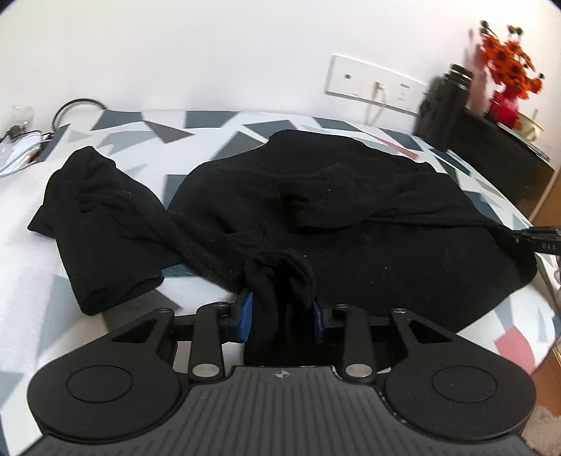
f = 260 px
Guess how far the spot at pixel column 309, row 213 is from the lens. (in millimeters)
About 181 mm from the camera.
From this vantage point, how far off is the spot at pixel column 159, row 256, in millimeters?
It's about 144 mm away.
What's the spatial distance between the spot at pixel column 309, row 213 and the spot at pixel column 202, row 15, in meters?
Estimated: 0.41 m.
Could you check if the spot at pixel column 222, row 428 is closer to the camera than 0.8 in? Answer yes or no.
no
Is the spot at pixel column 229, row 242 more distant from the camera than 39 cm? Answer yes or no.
no
